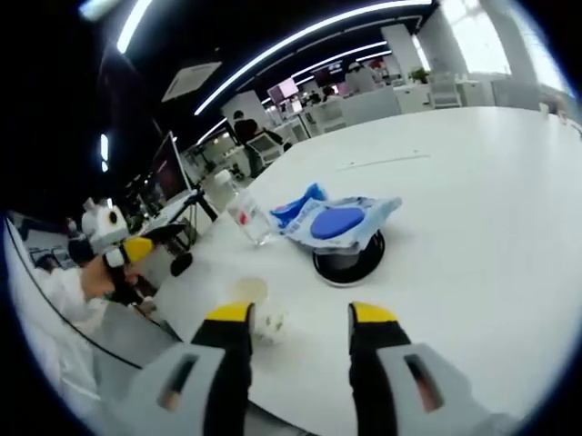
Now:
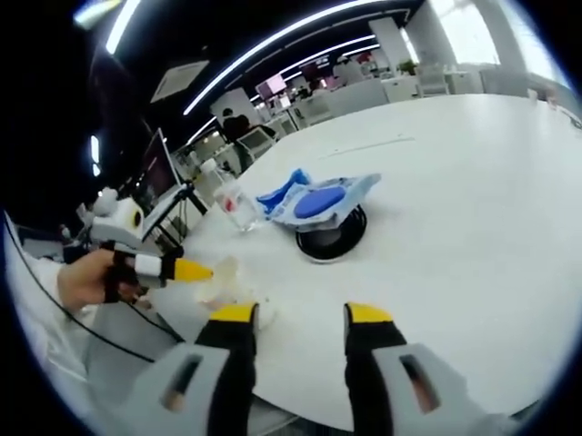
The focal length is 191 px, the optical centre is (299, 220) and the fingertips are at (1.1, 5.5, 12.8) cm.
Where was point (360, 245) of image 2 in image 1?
[378, 270]
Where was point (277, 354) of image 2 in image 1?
[289, 370]
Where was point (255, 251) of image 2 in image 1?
[270, 267]
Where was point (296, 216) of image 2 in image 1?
[312, 236]
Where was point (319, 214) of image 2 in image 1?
[338, 237]
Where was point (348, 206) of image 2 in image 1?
[369, 231]
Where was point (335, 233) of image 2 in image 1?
[353, 258]
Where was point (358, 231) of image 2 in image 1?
[377, 255]
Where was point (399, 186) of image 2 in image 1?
[415, 205]
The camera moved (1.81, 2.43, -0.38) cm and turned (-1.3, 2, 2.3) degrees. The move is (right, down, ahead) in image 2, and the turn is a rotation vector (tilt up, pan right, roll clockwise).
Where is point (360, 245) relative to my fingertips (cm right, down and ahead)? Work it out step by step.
Same point in image 1: (378, 270)
Lens distortion: too large to triangulate
Depth ≈ 24.5 cm
Right of the camera ≈ 8.2 cm
Down from the camera ≈ 3.4 cm
From the fingertips = (right, down, depth) - fingertips = (8.2, 3.4, 24.5) - (1.1, 5.5, 12.8) = (7.1, -2.1, 11.7) cm
Between the fingers? no
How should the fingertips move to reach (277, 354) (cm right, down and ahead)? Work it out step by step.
Same point in image 1: (289, 370)
Lens distortion: too large to triangulate
Depth ≈ 17.4 cm
Right of the camera ≈ -2.4 cm
Down from the camera ≈ 15.0 cm
From the fingertips = (right, down, depth) - fingertips = (-2.4, 15.0, 17.4) - (1.1, 5.5, 12.8) = (-3.5, 9.5, 4.6) cm
Between the fingers? no
